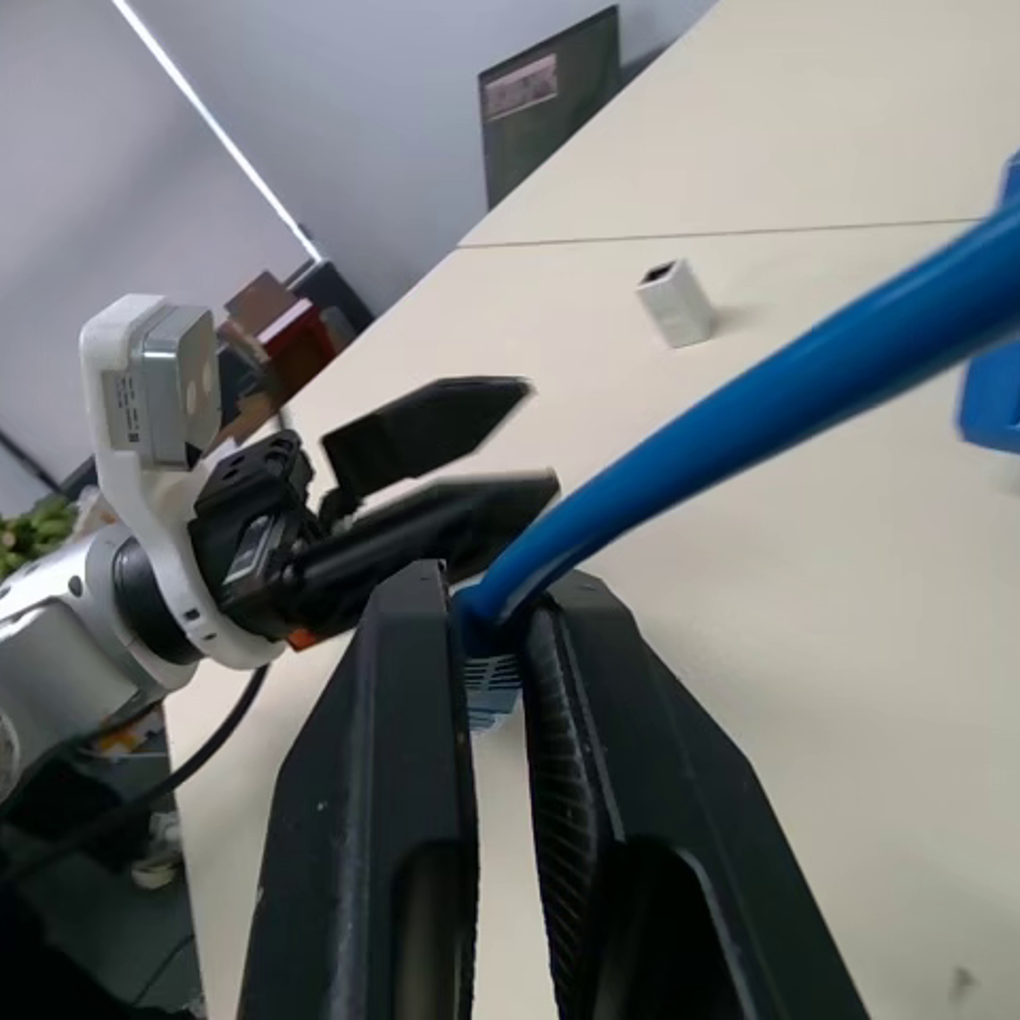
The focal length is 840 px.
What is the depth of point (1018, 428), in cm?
18.2
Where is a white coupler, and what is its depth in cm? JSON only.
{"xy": [672, 300], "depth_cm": 35.6}
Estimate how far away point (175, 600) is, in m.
0.24
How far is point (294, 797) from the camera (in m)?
0.06
